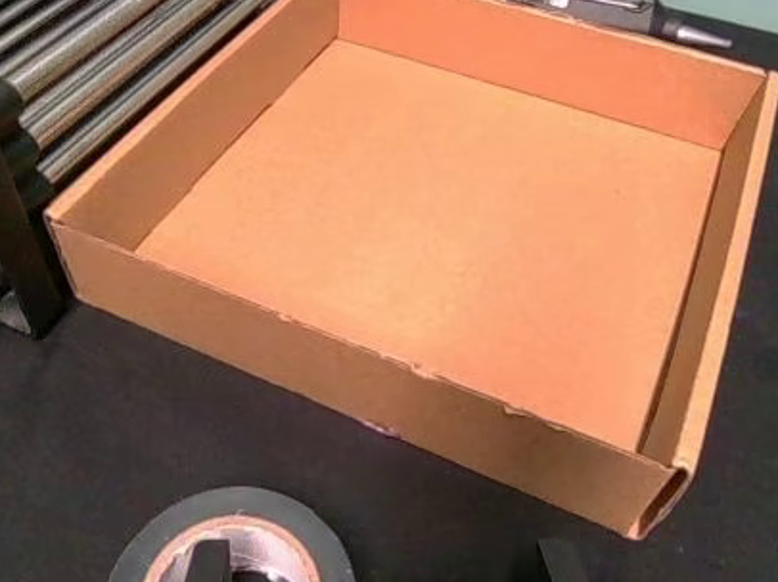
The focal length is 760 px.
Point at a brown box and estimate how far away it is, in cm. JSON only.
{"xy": [372, 383], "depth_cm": 21.6}
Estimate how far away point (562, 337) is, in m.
0.256
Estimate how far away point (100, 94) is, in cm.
24.2
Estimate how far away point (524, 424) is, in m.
0.196
